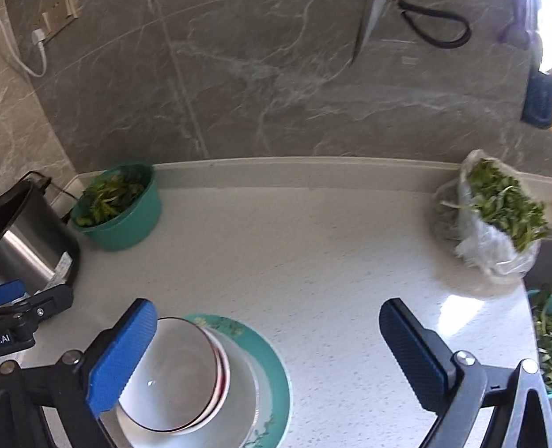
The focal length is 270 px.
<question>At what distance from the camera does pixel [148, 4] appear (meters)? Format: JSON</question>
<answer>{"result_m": 0.287}</answer>
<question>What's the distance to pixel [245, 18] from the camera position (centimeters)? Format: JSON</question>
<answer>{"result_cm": 30.2}</answer>
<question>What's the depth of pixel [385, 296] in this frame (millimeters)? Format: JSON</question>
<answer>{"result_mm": 324}</answer>
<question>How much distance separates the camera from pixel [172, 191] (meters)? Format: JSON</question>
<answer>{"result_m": 0.554}</answer>
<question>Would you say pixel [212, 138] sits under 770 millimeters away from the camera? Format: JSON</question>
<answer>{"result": true}</answer>
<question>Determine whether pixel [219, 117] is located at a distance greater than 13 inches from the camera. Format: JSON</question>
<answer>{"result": true}</answer>
